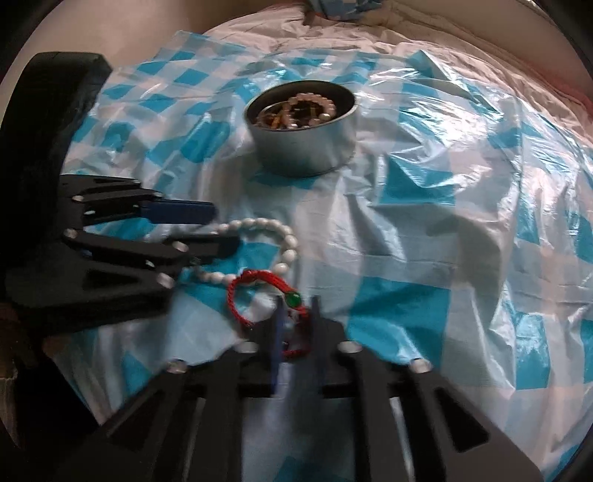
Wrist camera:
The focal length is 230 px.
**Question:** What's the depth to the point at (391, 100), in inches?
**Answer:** 8.8 in from the camera.

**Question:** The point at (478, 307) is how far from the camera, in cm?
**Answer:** It's roughly 9.2 cm from the lens.

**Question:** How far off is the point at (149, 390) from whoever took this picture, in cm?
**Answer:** 5.1 cm or so.

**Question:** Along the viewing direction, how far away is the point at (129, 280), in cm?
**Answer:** Close to 7.3 cm.

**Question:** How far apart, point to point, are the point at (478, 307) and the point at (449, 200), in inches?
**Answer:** It's about 3.1 in.

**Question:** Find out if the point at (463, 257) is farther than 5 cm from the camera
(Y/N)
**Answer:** Y

